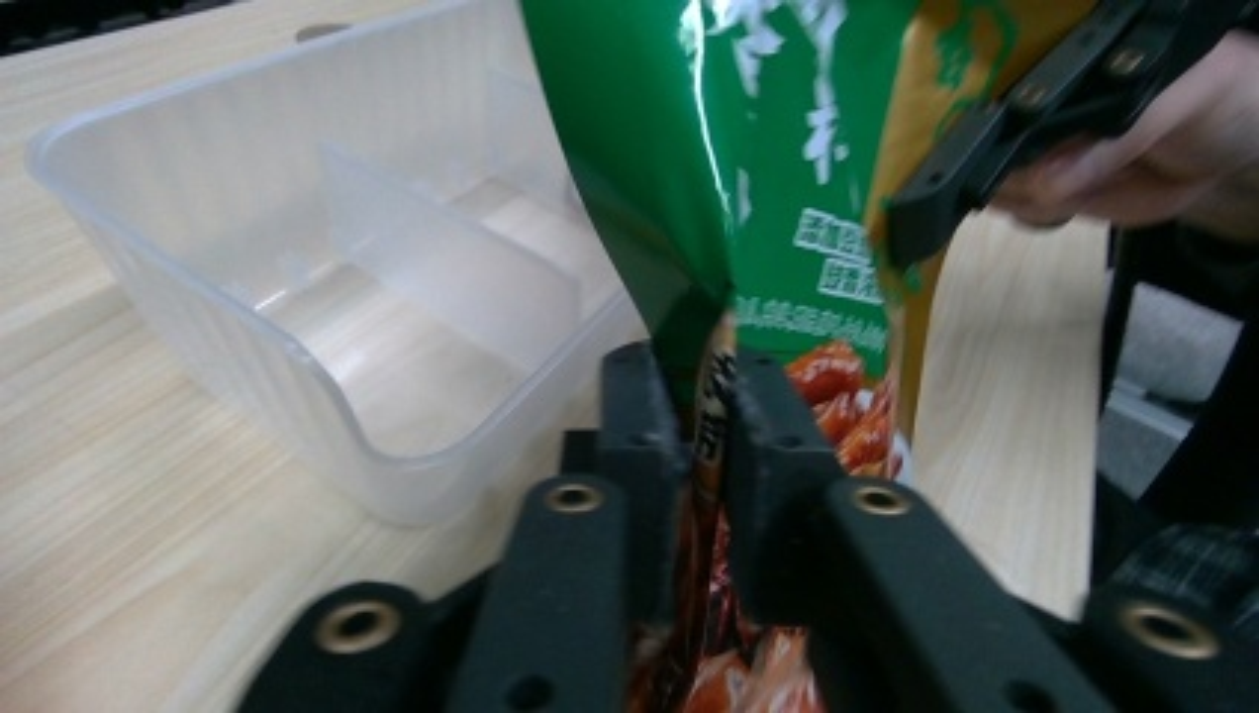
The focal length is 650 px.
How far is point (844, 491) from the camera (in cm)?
7.1
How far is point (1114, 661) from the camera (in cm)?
5.3
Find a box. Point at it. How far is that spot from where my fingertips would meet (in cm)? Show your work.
Where the fingertips would meet: at (688, 393), depth ≈ 11.2 cm
Box: at (322, 200), depth ≈ 26.5 cm
Forward = object depth − fingertip depth = 26.5 − 11.2 = 15.3 cm
Right of the fingertips ≈ -13.7 cm
Down from the fingertips ≈ -7.1 cm
Straight-line distance = √(forward² + right² + down²) = √(15.3² + (-13.7)² + (-7.1)²) = 21.7 cm
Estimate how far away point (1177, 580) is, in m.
0.312
